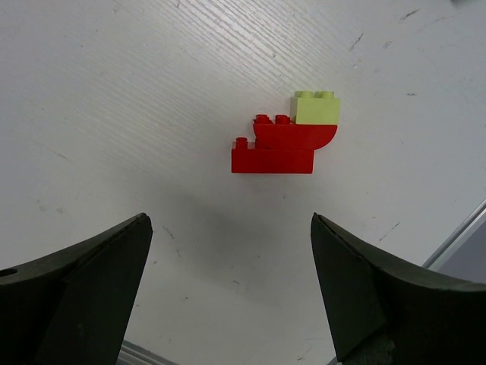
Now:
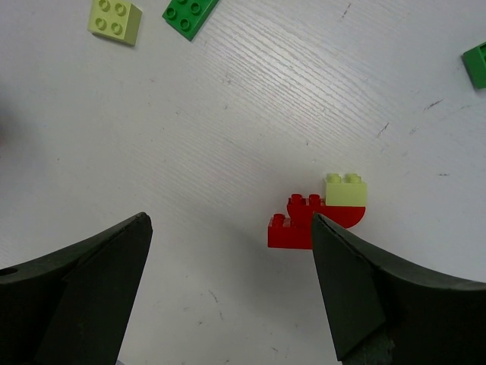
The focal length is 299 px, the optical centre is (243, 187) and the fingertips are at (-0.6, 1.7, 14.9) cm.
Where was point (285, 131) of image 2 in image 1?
[250, 40]
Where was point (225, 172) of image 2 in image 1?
[178, 89]
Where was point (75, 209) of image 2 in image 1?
out of view
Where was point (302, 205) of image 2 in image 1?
[269, 125]
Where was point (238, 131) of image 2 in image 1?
[194, 37]
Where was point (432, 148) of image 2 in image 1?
[403, 65]
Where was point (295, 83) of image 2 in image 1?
out of view
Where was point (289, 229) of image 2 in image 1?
[255, 151]
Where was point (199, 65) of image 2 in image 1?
out of view
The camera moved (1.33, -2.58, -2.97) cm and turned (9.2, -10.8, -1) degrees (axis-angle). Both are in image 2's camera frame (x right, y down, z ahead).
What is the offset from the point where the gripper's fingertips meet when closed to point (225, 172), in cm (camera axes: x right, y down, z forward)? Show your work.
Same point in image 1: (178, 89)
Lens distortion: small
Without the rotation = (178, 89) rotated by (-9.2, 10.8, 1) degrees = (238, 141)
Shift in y = 141 - 172 = -31 px
Pixels from centre = 141 - 187 = -46 px
Depth = (focal length * move down - pixels from centre * move ahead) / shift = (299 * (-2.58) - (-46) * (-2.97)) / (-31) = (-771.42 - 136.62) / (-31) = -908.04 / (-31) = 29.3 cm
Right of the camera = (x - centre x) * depth / focal length = (225 - 243) * 29.3 / 299 = -1.8 cm
Down from the camera = (y - centre y) * depth / focal length = (172 - 187) * 29.3 / 299 = -1.5 cm
Offset = (right, down, depth) - fingertips = (-1.8, -1.5, 29.3) - (-0.6, 1.7, 14.9) = (-1.2, -3.2, 14.4) cm
Is that point where the fingertips would close? no
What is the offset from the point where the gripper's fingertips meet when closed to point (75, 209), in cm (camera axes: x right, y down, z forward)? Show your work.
Same point in image 1: out of view, so can't triangulate
Depth ~ 32.4 cm
Right of the camera ~ -18.4 cm
Down from the camera ~ 2.5 cm
Offset = (right, down, depth) - fingertips = (-18.4, 2.5, 32.4) - (-0.6, 1.7, 14.9) = (-17.8, 0.8, 17.5) cm
Is that point where the fingertips would close? no
